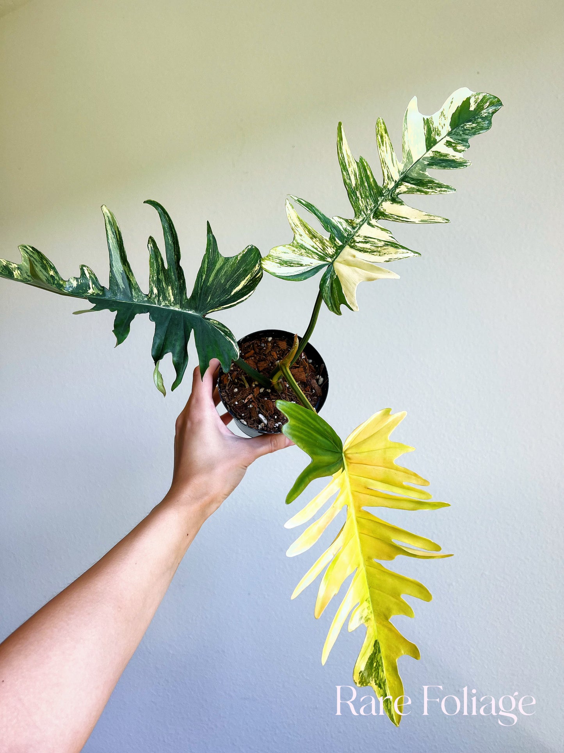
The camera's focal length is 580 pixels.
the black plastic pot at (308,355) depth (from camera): 0.54m
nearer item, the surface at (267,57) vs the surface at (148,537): the surface at (148,537)
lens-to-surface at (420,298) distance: 0.71m
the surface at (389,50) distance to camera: 0.71m
